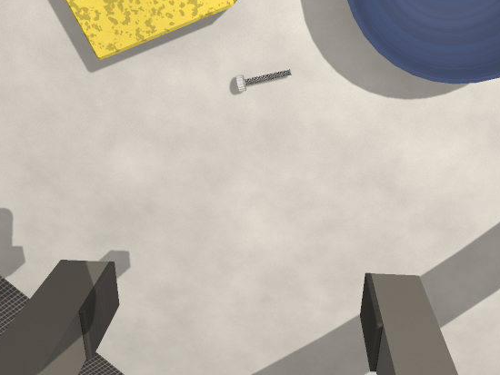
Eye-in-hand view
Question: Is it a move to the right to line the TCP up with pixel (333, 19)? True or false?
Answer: True.

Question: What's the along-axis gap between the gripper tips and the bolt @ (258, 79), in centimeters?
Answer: 23.6 cm.

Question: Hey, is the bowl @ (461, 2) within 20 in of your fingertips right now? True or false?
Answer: True.

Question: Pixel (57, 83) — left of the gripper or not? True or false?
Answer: True.

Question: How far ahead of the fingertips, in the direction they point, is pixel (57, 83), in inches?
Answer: 9.5 in.

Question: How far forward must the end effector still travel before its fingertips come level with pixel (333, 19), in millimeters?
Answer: 243 mm.

